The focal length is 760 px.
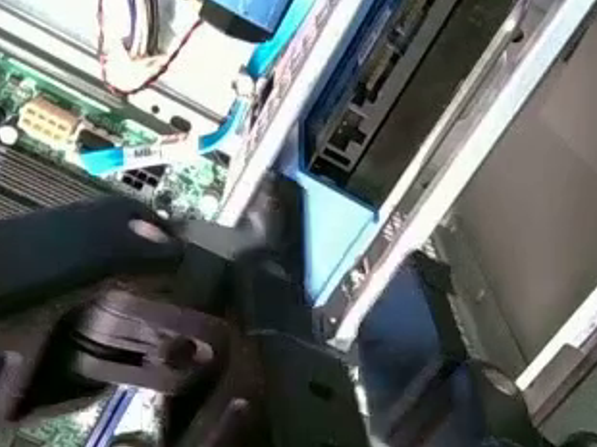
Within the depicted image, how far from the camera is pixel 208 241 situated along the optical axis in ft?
0.389

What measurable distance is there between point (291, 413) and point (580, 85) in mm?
221

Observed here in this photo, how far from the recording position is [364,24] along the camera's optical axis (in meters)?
0.164

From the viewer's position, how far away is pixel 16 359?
0.090 metres

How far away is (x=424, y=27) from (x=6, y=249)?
100 mm

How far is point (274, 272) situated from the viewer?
11.7 cm

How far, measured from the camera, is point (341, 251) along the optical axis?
174 millimetres

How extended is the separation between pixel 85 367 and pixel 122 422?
28.3cm

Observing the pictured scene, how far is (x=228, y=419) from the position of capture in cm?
9.5

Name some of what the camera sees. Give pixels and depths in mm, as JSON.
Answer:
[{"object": "disk", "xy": [441, 4], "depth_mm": 157}]

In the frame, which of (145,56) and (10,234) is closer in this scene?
(10,234)

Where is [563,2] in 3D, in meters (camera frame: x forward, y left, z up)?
(0.156, -0.052, 0.043)

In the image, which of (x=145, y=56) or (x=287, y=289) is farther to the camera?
(x=145, y=56)

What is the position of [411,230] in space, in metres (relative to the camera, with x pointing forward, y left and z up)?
(0.175, -0.026, -0.002)

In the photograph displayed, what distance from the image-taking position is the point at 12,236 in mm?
94

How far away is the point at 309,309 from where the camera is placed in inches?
4.35

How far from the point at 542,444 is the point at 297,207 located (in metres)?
0.062

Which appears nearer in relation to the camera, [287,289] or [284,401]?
[284,401]
